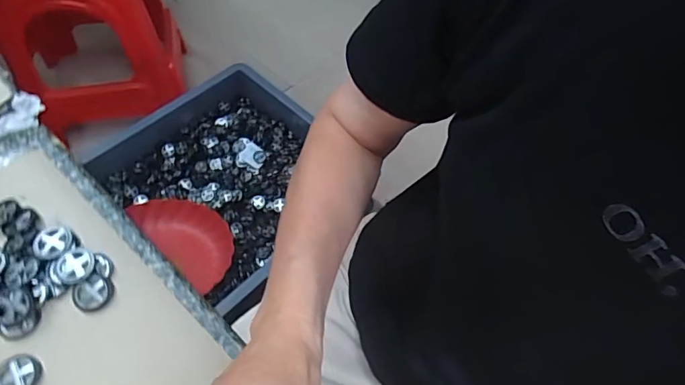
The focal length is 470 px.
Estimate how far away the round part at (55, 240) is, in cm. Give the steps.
Edges: (32, 243), (72, 243)
True size ≈ 3.1 cm
Size in pixels = 72 - 32 = 40 px
Distance from the camera = focal length * true size / size in pixels = 470 * 3.1 / 40 = 36.4 cm
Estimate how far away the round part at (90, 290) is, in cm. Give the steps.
Edges: (75, 305), (112, 282)
True size ≈ 3.3 cm
Size in pixels = sqrt((112 - 75)^2 + (305 - 282)^2) = 44 px
Distance from the camera = focal length * true size / size in pixels = 470 * 3.3 / 44 = 35.2 cm
